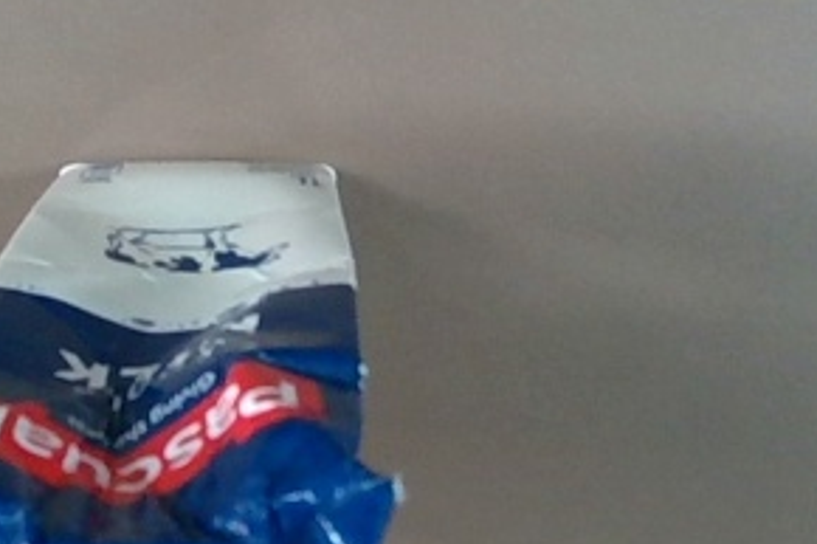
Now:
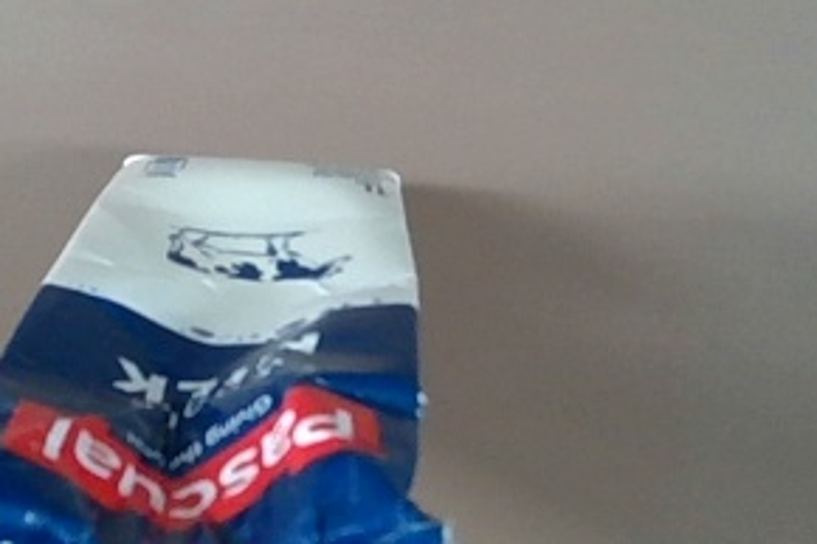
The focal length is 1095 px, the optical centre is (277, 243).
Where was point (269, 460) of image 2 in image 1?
moved
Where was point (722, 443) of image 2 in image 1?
hidden
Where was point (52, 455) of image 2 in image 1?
moved
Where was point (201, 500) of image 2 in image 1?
moved
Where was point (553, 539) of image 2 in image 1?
out of view
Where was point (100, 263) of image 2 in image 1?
moved
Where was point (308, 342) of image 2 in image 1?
moved
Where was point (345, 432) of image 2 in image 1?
moved
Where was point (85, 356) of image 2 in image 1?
moved
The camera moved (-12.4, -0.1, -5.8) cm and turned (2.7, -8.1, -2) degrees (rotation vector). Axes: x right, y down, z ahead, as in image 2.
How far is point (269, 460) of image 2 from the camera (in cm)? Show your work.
Same point in image 1: it moved, so can't triangulate
Depth by eye: about 14.3 cm
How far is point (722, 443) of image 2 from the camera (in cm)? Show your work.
Same point in image 1: hidden, so can't triangulate
Depth by eye: about 36.6 cm
